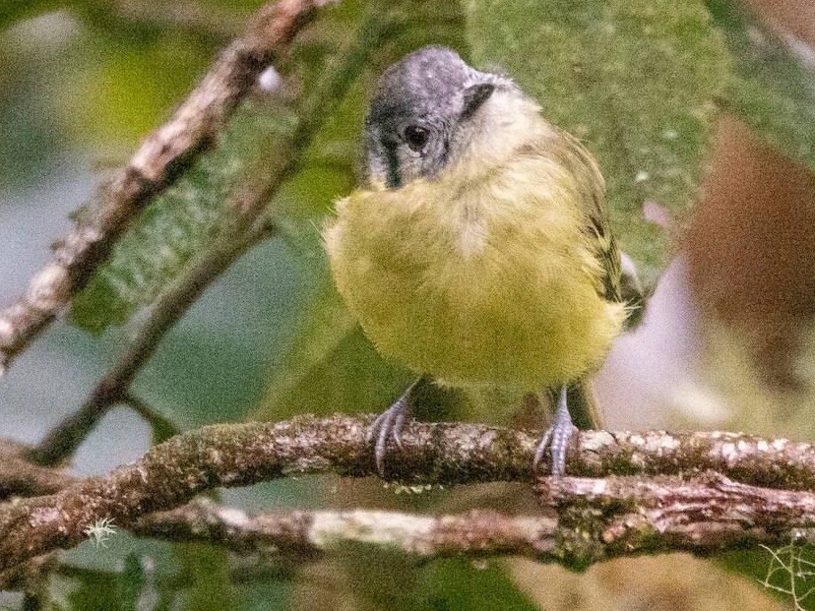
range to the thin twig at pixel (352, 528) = 313 millimeters.
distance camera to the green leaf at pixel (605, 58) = 303 millimeters.
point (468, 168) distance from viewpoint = 314 millimeters.
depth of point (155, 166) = 281 millimeters.
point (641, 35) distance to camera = 307 millimeters.
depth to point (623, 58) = 303 millimeters.
